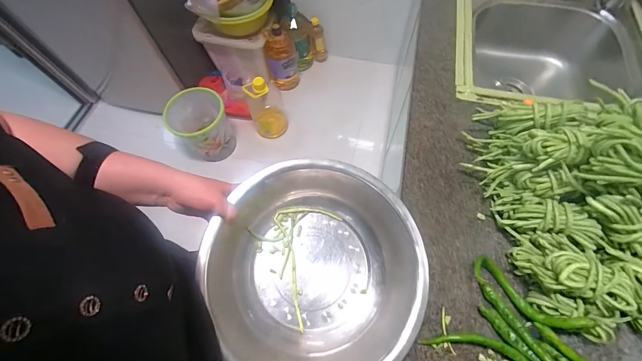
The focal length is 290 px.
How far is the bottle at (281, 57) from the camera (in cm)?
143.9
